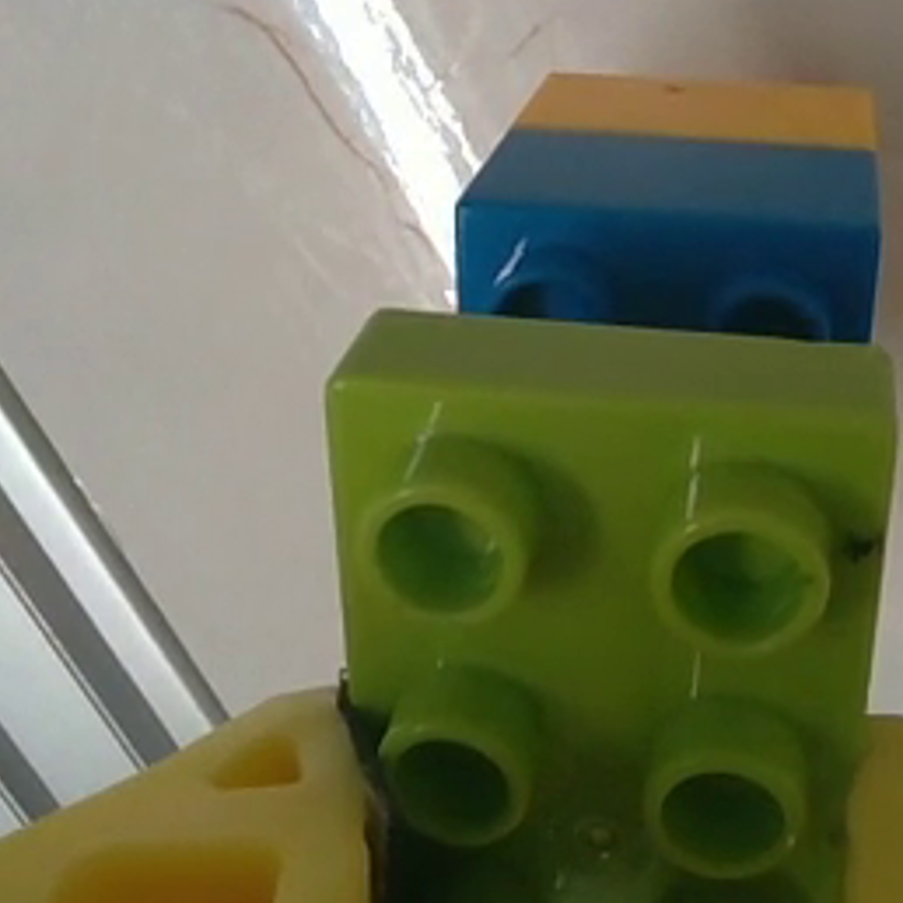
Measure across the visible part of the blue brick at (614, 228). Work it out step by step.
Real size ≈ 3.2 cm
Edges: (459, 218), (878, 247)
Size in the image = √((878 − 459)² + (247 − 218)²) = 420 px
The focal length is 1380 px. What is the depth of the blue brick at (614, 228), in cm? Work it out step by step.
Depth = focal length × real size / size in the image = 1380 × 3.2 / 420 = 10.5 cm
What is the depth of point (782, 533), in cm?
7.3
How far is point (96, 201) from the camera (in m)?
0.19
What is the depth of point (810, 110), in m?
0.13
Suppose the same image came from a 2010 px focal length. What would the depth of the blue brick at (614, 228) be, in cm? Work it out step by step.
Depth = focal length × real size / size in the image = 2010 × 3.2 / 420 = 15.3 cm
